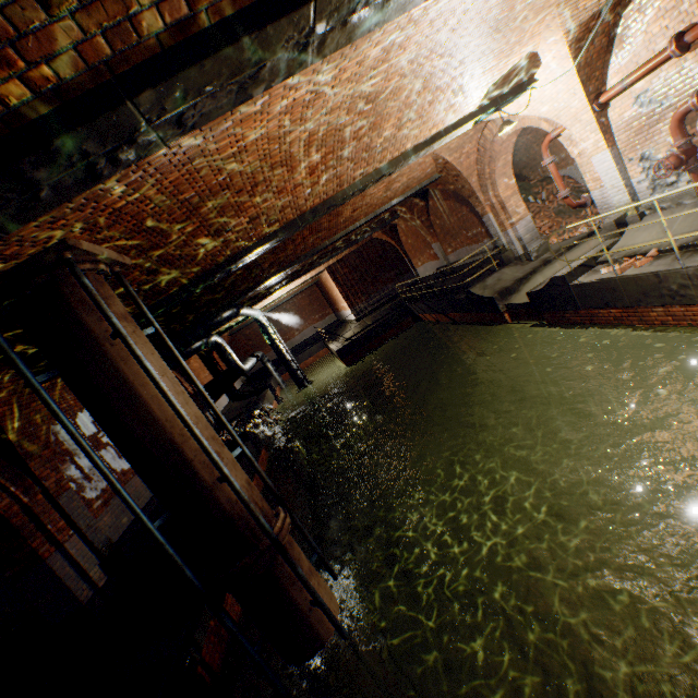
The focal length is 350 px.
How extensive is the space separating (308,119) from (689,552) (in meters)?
10.2

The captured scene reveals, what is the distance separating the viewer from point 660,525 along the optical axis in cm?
746

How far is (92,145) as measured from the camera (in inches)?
84.3

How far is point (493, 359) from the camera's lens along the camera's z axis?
14547 millimetres

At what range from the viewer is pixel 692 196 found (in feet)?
23.5

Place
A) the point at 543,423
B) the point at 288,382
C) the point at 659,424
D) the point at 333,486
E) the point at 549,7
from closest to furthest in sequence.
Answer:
the point at 549,7
the point at 659,424
the point at 543,423
the point at 333,486
the point at 288,382

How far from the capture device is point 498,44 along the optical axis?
568 cm

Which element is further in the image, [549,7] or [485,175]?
[485,175]

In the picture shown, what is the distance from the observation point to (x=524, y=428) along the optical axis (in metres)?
12.6

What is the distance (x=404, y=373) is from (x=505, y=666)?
14696mm

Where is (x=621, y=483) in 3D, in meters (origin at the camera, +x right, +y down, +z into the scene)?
(6.79, 3.36, 8.70)

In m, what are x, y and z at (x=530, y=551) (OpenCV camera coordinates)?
(4.53, 5.05, 8.71)

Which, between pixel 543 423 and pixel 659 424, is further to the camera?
pixel 543 423

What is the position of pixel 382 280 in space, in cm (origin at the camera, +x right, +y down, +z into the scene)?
(214, -439, 2248)

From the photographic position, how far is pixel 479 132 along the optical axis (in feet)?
36.4

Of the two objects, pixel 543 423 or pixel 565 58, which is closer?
pixel 565 58

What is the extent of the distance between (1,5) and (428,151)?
7455 mm

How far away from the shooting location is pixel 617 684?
5.96 m

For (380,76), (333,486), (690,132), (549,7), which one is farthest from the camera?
(333,486)

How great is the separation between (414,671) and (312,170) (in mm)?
10364

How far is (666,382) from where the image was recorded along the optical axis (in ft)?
24.9

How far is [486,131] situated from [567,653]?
43.5ft

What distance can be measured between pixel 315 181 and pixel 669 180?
297 inches
